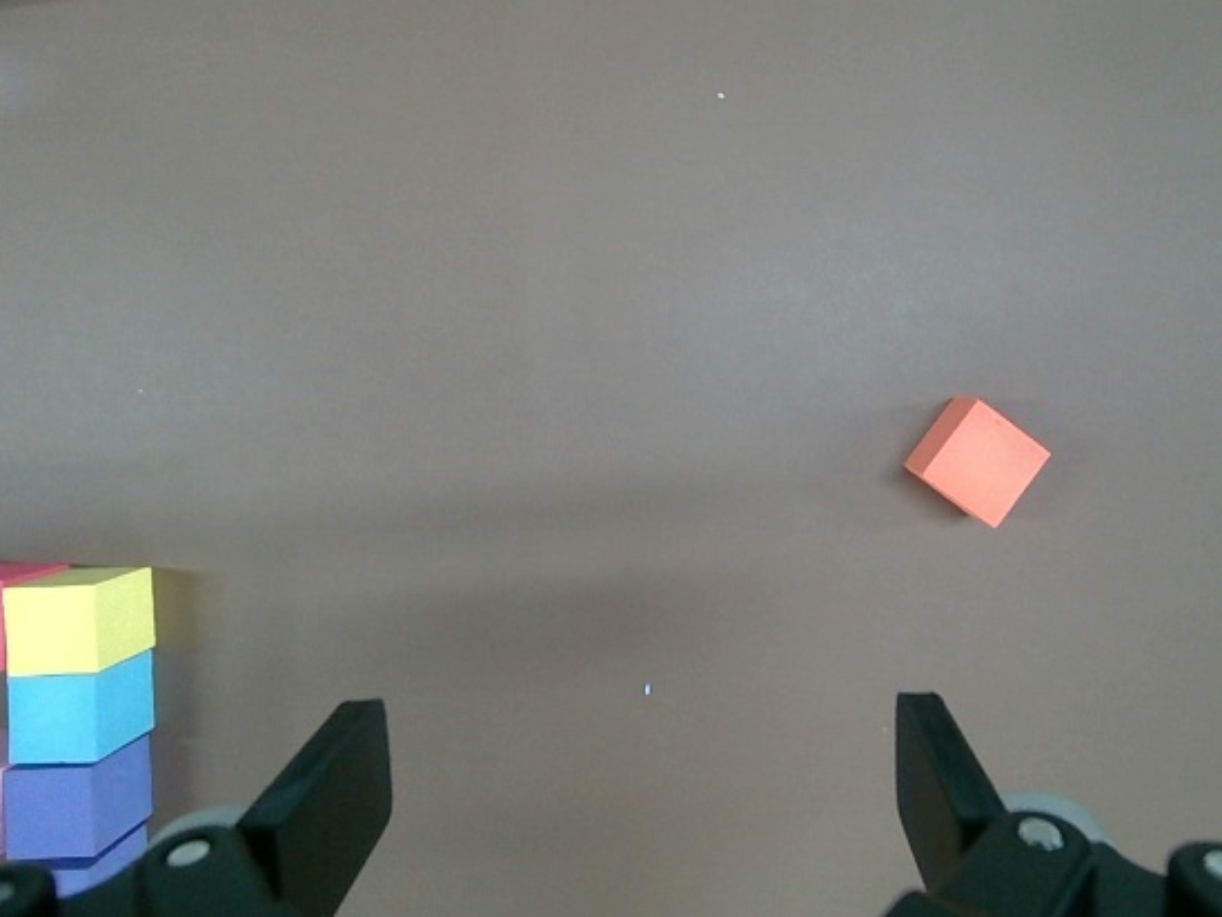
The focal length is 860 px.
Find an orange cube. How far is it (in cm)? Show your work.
Position in the image: (973, 459)
Edges: (933, 426), (1023, 493)
Size in pixels = √((1023 − 933)² + (493 − 426)²) = 112 px
Real size ≈ 7.1 cm
Depth = focal length × real size ÷ size in pixels = 860 × 7.1 ÷ 112 = 54.5 cm
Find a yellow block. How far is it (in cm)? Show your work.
Position in the image: (83, 617)
Edges: (76, 571), (82, 671)
Size in pixels = √((82 − 76)² + (671 − 571)²) = 100 px
Real size ≈ 6.8 cm
Depth = focal length × real size ÷ size in pixels = 860 × 6.8 ÷ 100 = 58.5 cm
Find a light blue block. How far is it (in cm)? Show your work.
Position in the image: (63, 717)
Edges: (75, 674), (91, 762)
Size in pixels = √((91 − 75)² + (762 − 674)²) = 89 px
Real size ≈ 6.1 cm
Depth = focal length × real size ÷ size in pixels = 860 × 6.1 ÷ 89 = 58.9 cm
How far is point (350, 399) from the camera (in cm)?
62.6
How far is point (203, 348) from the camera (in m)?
0.630
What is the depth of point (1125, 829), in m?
0.612
